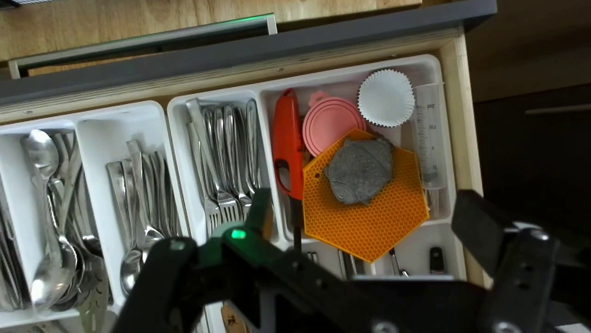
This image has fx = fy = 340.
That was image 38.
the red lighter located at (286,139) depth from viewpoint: 46.2cm
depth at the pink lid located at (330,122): 47.6cm
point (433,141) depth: 44.6cm
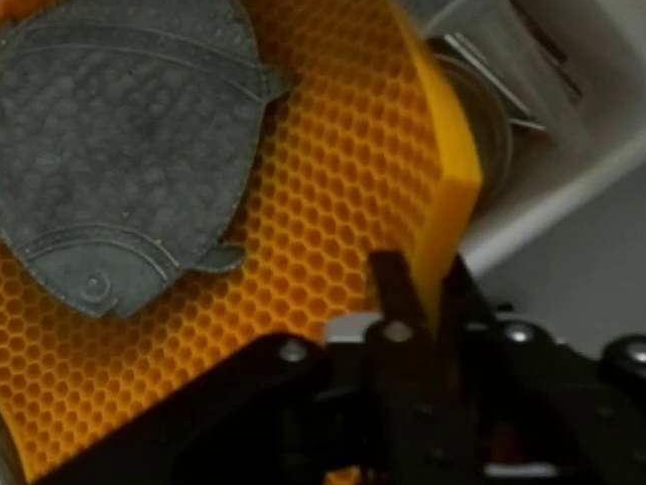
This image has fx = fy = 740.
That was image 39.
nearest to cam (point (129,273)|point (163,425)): Point (163,425)
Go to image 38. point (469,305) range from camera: 8.7cm
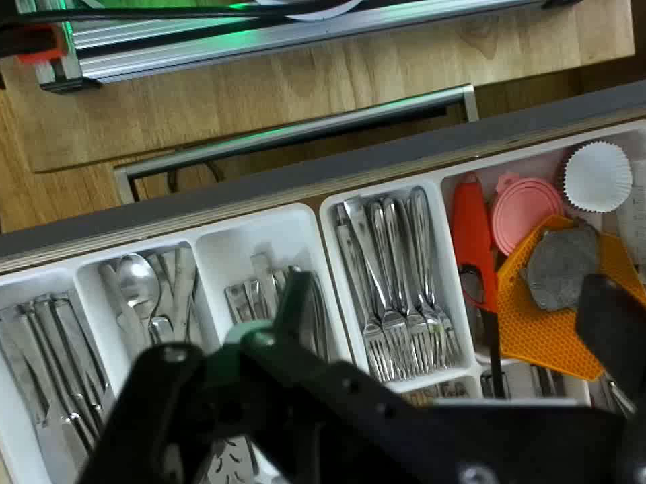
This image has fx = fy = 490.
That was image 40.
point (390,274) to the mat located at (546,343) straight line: 18.8cm
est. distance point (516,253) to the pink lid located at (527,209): 5.1cm
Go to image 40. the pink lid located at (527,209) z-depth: 52.8cm
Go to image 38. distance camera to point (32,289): 47.9cm
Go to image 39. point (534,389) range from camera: 10.8cm
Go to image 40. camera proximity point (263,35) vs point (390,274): Point (263,35)
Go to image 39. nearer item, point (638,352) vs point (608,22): Point (638,352)
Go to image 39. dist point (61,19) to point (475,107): 11.6cm
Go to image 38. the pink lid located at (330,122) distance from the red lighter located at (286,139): 6.7cm
